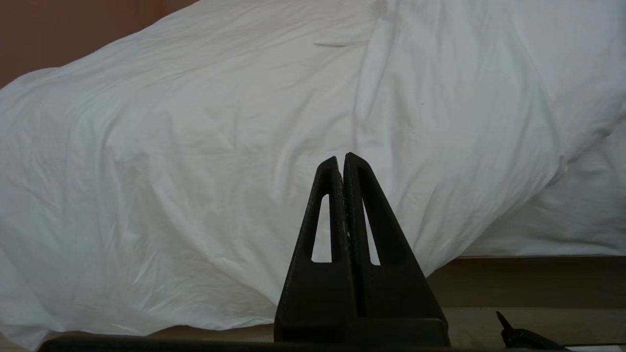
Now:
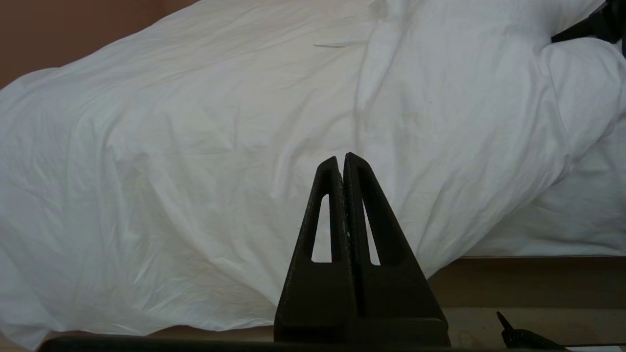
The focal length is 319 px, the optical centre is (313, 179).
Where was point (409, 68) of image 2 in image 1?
[408, 68]
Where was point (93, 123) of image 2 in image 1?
[92, 123]
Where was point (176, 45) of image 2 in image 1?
[175, 45]
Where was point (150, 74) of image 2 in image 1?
[149, 74]
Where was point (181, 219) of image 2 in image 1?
[180, 219]
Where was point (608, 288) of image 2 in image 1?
[606, 287]
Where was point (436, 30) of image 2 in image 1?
[435, 30]
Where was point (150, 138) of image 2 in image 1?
[150, 138]
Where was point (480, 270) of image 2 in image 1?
[479, 270]
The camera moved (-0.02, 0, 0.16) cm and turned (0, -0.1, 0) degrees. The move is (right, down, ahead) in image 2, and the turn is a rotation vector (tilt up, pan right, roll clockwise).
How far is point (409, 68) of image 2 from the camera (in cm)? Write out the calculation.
In image 1: (408, 68)
Lens distortion: small
With the camera's turn undone = (408, 68) rotated by (0, 0.1, 0) degrees = (409, 68)
Disparity in x = 409 - 409 = 0 px, too small to triangulate
Estimated depth: about 42.8 cm
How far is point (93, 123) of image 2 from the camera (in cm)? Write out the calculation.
In image 1: (92, 123)
Lens distortion: small
With the camera's turn undone = (92, 123) rotated by (0, 0.1, 0) degrees = (93, 123)
Disparity in x = 93 - 93 = 0 px, too small to triangulate
Estimated depth: about 51.2 cm
